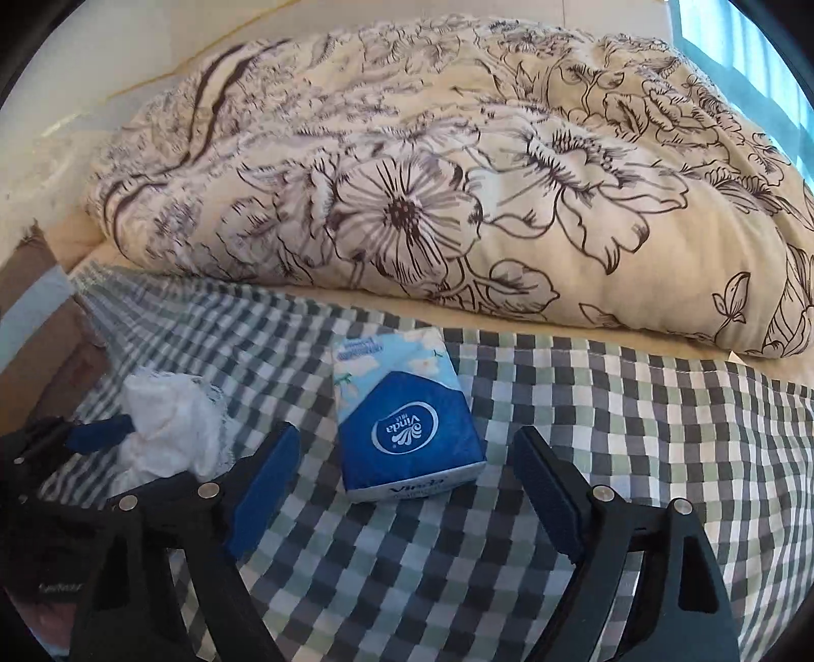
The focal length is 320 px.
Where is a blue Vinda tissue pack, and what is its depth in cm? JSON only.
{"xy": [408, 437], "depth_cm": 10.8}
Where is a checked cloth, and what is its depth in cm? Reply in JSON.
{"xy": [456, 575], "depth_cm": 9.1}
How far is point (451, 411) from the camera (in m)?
0.114
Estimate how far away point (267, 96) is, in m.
0.388
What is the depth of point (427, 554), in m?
0.099
